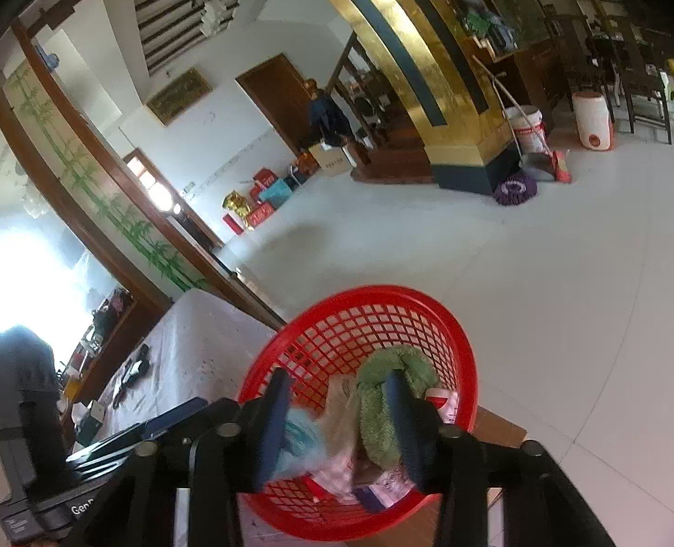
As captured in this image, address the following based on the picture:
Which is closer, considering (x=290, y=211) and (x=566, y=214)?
(x=566, y=214)

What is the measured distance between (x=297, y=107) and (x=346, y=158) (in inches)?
79.85

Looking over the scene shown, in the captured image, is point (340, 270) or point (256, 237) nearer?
point (340, 270)

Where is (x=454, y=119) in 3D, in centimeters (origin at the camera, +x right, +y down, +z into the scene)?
(65.9, -89.4, 136.1)

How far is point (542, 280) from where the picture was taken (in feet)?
3.214

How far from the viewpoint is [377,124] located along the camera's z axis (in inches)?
112.45

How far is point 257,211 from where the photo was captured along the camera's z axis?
3935 millimetres

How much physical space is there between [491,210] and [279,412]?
67.41 inches

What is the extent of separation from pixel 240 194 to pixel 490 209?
3758 mm

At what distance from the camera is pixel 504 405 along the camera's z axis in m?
0.753

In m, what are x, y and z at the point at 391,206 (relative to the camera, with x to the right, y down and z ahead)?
(0.422, -0.527, 2.158)

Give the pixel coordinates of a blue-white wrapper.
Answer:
(303, 438)

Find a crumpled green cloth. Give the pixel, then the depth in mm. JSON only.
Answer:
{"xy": [417, 361], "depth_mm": 234}

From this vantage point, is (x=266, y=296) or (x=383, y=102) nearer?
(x=266, y=296)

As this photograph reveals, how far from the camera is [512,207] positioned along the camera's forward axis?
1382 millimetres

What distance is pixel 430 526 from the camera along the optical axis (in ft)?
0.660

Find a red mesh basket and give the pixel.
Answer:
(375, 292)

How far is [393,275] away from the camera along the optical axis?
61.59 inches

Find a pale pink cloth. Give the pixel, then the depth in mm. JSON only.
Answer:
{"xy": [194, 343], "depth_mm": 483}

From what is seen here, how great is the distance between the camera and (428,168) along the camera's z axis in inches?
80.43

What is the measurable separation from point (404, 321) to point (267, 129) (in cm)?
480.2
